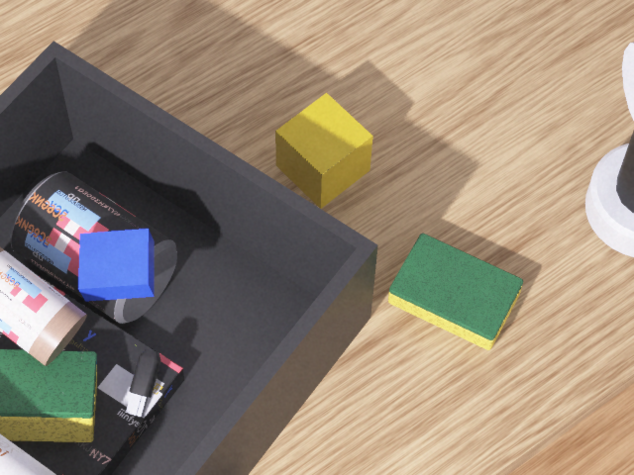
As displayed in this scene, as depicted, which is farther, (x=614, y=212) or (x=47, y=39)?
(x=47, y=39)

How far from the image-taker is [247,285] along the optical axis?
1.266 m

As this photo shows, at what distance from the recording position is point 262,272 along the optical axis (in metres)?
1.271

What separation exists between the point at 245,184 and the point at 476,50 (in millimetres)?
295

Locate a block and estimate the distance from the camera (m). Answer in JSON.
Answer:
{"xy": [116, 264], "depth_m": 1.166}

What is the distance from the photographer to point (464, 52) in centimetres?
137.7

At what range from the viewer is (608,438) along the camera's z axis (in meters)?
1.939

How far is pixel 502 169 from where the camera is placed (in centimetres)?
132.3

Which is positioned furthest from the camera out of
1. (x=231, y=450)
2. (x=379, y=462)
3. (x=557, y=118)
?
(x=557, y=118)

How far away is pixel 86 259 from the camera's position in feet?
3.837

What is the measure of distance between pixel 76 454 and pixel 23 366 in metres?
0.075

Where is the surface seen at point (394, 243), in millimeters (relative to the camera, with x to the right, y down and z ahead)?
(62, 5, 1289)

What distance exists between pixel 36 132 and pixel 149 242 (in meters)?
0.159

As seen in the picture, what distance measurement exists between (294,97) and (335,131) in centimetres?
9.2

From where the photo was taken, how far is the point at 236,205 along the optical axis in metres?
1.225

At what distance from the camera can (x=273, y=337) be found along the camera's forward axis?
124.5 centimetres

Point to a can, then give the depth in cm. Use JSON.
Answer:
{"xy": [61, 228], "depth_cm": 120.6}

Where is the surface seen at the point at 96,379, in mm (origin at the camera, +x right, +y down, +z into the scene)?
(-161, 104, 1180)

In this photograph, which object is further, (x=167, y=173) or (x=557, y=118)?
(x=557, y=118)
